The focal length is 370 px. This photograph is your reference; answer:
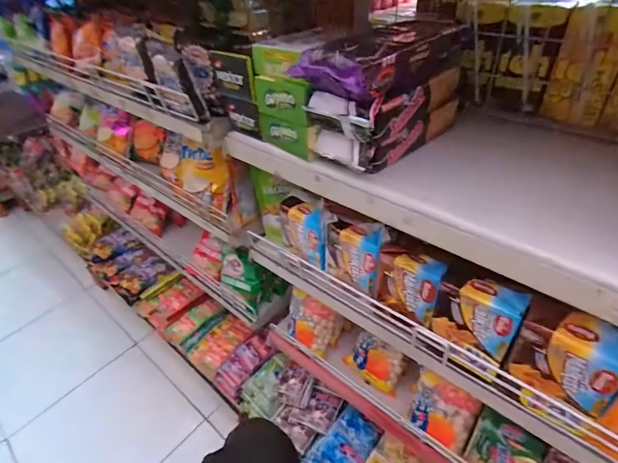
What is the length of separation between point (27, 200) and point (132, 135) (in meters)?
1.131

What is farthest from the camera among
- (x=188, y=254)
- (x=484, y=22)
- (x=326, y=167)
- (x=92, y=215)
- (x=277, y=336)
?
(x=92, y=215)

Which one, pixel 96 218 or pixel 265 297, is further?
pixel 96 218

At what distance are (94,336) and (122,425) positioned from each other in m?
0.468

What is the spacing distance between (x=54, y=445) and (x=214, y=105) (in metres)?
1.158

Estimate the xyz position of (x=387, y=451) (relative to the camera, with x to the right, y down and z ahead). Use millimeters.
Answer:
(161, 453, 756)

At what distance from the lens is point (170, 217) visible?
1.009m

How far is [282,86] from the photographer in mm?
395

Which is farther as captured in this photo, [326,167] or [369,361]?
[369,361]

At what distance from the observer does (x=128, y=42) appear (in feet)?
1.752

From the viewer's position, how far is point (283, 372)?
891 millimetres

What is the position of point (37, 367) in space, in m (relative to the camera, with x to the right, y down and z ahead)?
(-1.015, 0.508, 1.371)

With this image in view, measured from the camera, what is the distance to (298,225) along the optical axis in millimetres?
503

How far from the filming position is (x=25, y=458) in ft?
3.411

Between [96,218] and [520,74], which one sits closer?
[520,74]

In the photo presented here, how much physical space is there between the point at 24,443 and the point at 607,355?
1.361 meters

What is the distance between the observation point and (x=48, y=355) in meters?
1.391

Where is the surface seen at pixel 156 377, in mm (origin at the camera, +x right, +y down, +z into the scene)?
(-520, 499, 1256)

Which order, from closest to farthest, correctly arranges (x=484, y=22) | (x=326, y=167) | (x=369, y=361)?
(x=326, y=167) → (x=484, y=22) → (x=369, y=361)

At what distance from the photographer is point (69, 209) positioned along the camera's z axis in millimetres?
1674

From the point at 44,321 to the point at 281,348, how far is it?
1.051 metres

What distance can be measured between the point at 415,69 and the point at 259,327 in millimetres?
663

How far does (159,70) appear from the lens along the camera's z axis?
0.516m
